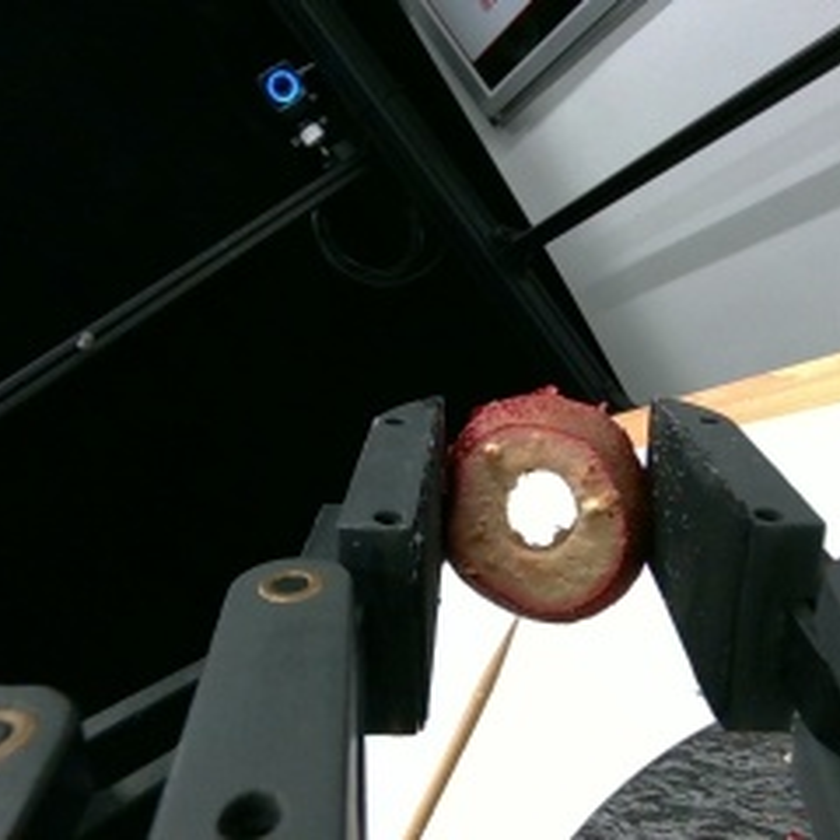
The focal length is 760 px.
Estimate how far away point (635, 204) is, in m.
1.67
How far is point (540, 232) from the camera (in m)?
1.52
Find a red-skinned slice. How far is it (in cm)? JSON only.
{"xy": [533, 432], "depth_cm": 9.9}
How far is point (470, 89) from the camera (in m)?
1.70
